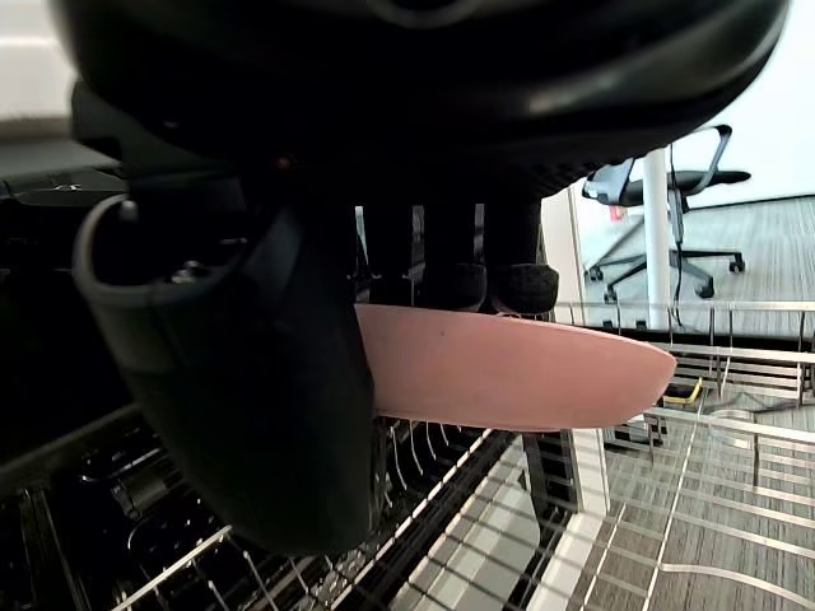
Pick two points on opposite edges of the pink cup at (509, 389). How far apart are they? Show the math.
Actual span: about 2.8 cm
Endpoints: (506, 429), (517, 319)
Span in pixels = sqrt((517 - 506)^2 + (429 - 319)^2) = 111 px
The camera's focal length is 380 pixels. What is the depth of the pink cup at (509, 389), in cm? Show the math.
Distance from the camera = focal length * actual span / span in pixels = 380 * 2.8 / 111 = 9.6 cm
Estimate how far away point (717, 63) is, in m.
0.04
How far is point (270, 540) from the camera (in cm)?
7.0
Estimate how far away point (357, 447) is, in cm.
7.2
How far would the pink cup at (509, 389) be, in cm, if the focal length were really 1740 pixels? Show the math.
Distance from the camera = focal length * actual span / span in pixels = 1740 * 2.8 / 111 = 43.9 cm
